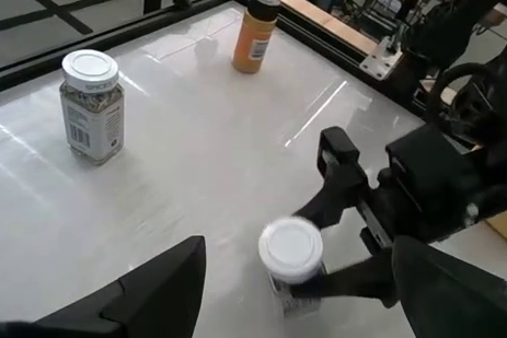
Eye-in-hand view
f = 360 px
(1) Could you estimate how far the white-capped jar @ (91,92) is from the camera?
Solution: 305 mm
(2) The white-capped jar @ (91,92) length?
Solution: 109 mm
(3) From where this photo was taken, how far away is the lid @ (89,67)?
Solution: 305 mm
